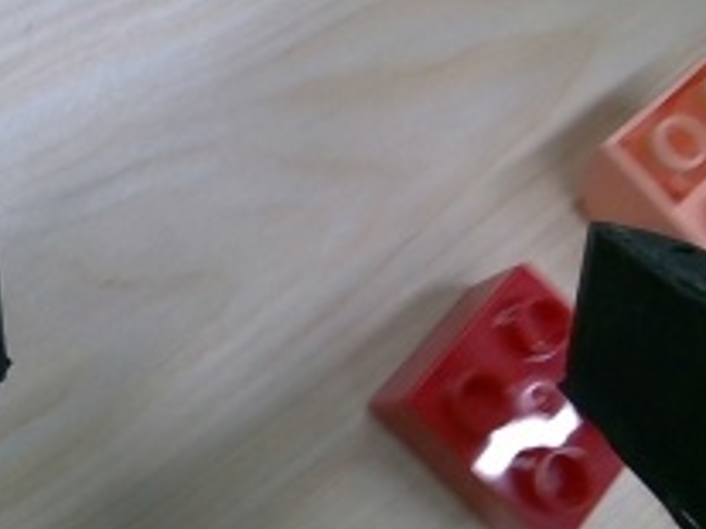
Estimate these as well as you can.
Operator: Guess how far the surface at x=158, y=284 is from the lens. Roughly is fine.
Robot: 5 inches
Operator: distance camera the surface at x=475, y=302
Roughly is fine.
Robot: 5 inches
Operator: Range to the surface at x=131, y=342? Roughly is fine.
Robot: 5 inches
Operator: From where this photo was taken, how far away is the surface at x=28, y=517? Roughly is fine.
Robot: 4 inches
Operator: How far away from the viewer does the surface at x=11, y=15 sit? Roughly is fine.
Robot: 5 inches
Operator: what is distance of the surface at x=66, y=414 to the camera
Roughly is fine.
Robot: 5 inches
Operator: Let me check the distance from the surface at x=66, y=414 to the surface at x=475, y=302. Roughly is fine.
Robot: 3 inches
